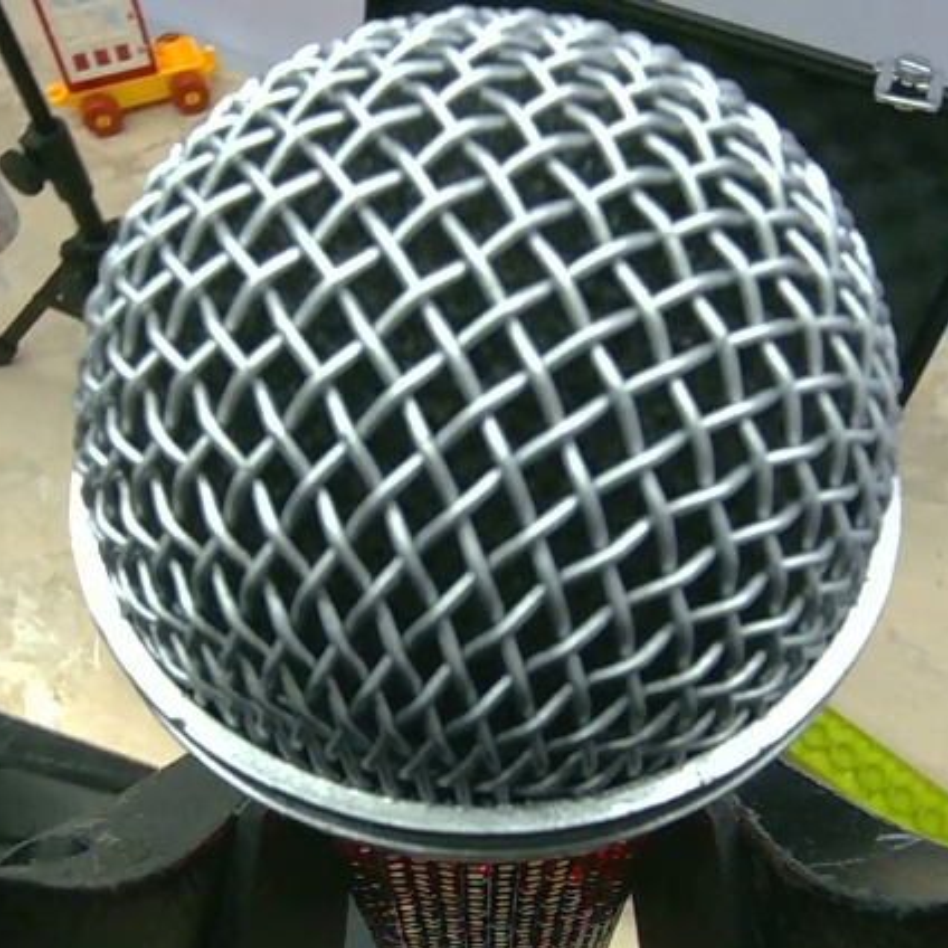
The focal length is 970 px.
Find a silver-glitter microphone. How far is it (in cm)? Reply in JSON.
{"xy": [486, 504], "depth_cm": 5.9}
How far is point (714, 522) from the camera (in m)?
0.06
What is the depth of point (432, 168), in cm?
6.3
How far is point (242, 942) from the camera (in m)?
0.08
